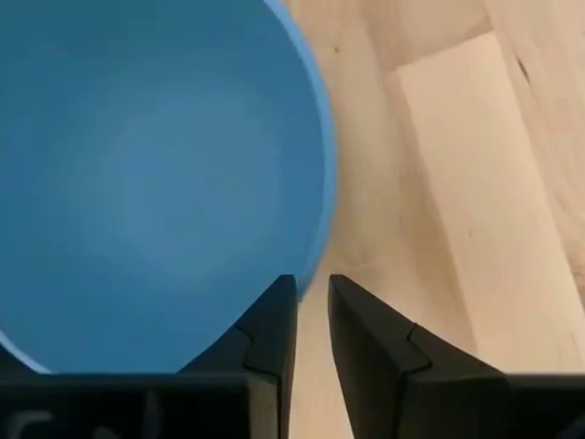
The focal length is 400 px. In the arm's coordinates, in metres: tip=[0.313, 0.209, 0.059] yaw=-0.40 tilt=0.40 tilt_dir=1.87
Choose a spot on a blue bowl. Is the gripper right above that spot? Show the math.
Blue bowl: at (132, 150)
Going straight down, the gripper lands at: (343, 257)
Error right in the image ≈ -0.093 m
Error up in the image ≈ 0.048 m
Image right, in the arm's axes = (cos(yaw), sin(yaw)) = (cos(-0.40), sin(-0.40)) = (0.921, -0.389)
Image up, in the arm's axes = (-sin(yaw), cos(yaw)) = (0.389, 0.921)
Move = error right · image right + error up · image up = -0.093 · (0.921, -0.389) + 0.048 · (0.389, 0.921) = (-0.067, 0.080) m
Target = tip + move = (0.313, 0.209) + (-0.067, 0.080) = (0.246, 0.289) m
Distance to move = √((-0.067)² + 0.080²) = 0.104 m
Lined up (within 0.02 m)? 0.104 ≥ 0.02, so no
